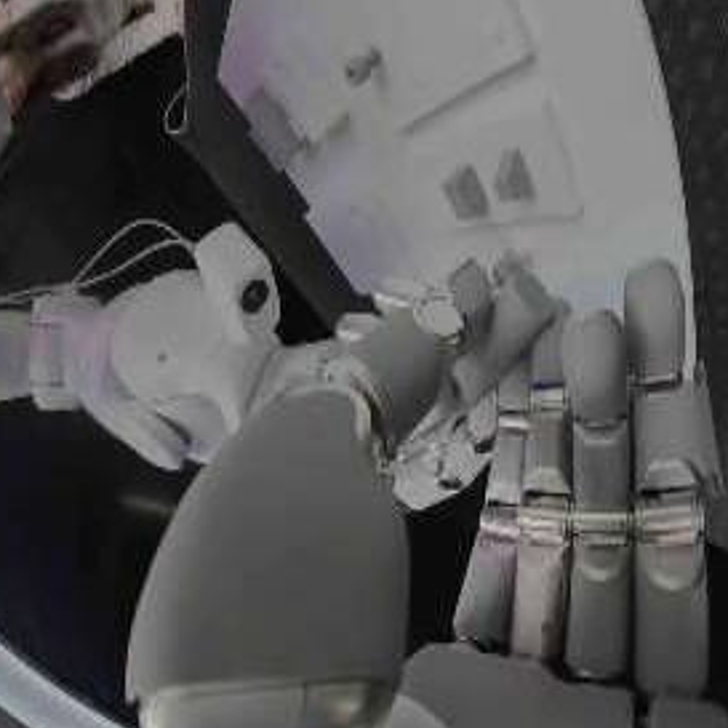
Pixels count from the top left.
camera to the spot at pixel [142, 556] distance pls
A rough figure will do.
1206 millimetres
Tell me if the spot at pixel [129, 550] is beyond 570 millimetres from the camera. True or false?
true
Looking at this photo, is the spot at pixel [342, 228] farther from the camera than the spot at pixel [588, 238]? True or false?
true
Out of the spot at pixel [406, 188] and the spot at pixel [614, 65], which is closer in?
the spot at pixel [614, 65]
Estimate depth: the spot at pixel [420, 188]. A rough figure will do.
254 millimetres
